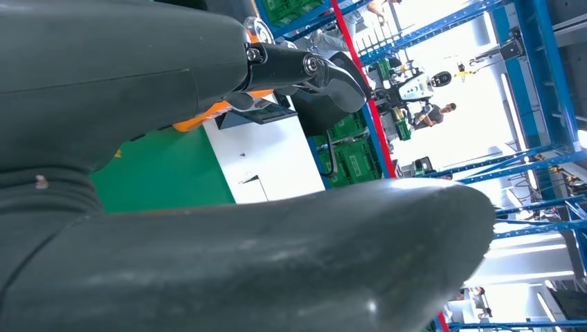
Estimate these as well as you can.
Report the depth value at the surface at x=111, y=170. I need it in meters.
Around 0.483 meters.
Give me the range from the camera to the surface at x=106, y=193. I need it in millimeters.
465 millimeters or so.
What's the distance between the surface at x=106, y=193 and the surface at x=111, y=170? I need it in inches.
About 1.6 inches, straight-line.
